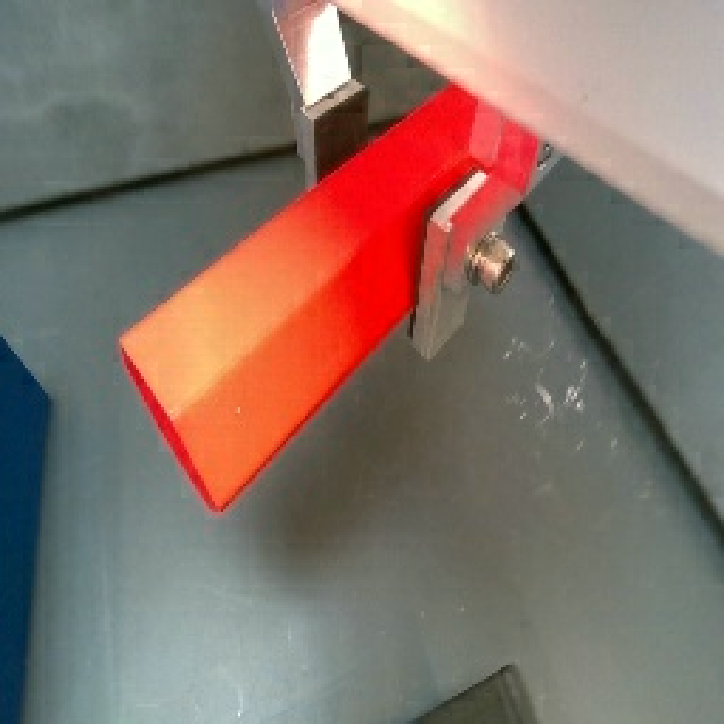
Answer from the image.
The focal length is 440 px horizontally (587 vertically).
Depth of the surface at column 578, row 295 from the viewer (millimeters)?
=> About 240 millimeters
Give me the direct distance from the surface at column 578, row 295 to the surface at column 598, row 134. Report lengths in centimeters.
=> About 20.0 centimeters
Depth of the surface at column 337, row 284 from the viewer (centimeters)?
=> About 11.2 centimeters
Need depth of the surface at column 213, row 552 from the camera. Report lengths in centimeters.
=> About 18.1 centimeters
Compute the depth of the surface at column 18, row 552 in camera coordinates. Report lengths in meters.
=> About 0.165 meters
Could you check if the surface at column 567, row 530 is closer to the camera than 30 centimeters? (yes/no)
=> Yes
